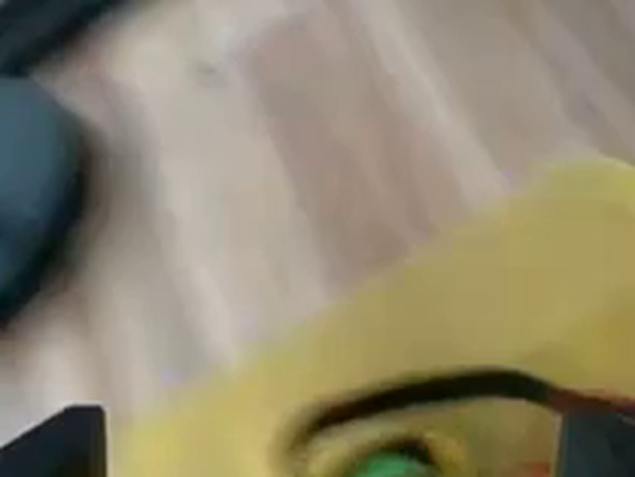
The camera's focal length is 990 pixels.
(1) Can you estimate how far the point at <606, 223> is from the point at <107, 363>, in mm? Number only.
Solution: 229
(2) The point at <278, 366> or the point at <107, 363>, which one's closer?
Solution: point at <278, 366>
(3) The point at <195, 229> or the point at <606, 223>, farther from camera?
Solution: point at <195, 229>
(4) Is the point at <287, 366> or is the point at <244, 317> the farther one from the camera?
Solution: point at <244, 317>
